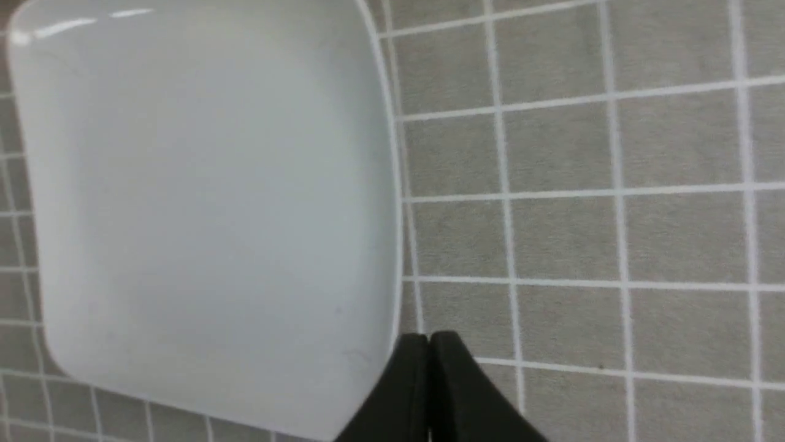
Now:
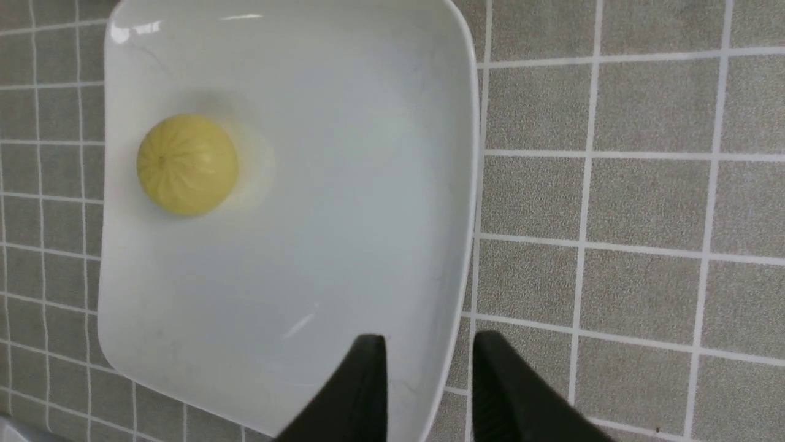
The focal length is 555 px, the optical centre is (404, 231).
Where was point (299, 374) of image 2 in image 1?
[254, 359]
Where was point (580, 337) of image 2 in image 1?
[517, 286]
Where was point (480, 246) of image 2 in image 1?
[412, 210]
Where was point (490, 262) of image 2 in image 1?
[425, 224]
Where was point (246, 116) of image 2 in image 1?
[165, 106]
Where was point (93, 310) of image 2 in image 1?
[40, 322]
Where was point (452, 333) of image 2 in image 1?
[393, 298]
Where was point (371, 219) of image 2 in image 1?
[304, 196]
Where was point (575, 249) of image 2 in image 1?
[501, 201]
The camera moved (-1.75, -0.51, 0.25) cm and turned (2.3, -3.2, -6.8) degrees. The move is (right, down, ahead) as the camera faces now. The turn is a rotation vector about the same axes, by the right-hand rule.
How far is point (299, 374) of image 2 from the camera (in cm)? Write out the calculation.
Match in image 1: (254, 359)
Lens distortion: small
Corrected for the turn = (254, 359) rotated by (-2.3, 3.2, 6.8) degrees = (270, 364)
Shift in x = 270 − 299 = -29 px
Pixels from centre = 270 − 404 = -134 px
Depth = (focal length × move right − pixels from centre × move ahead) / shift = (555 × (-1.75) − (-134) × 0.25) / (-29) = (-971.25 − (-33.5)) / (-29) = -937.75 / (-29) = 32.3 cm
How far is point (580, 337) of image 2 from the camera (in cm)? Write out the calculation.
Match in image 1: (517, 286)
Lens distortion: small
Corrected for the turn = (517, 286) rotated by (-2.3, 3.2, 6.8) degrees = (541, 325)
Shift in x = 541 − 580 = -39 px
Pixels from centre = 541 − 404 = 137 px
Depth = (focal length × move right − pixels from centre × move ahead) / shift = (555 × (-1.75) − 137 × 0.25) / (-39) = (-971.25 − 34.25) / (-39) = -1005.5 / (-39) = 25.8 cm
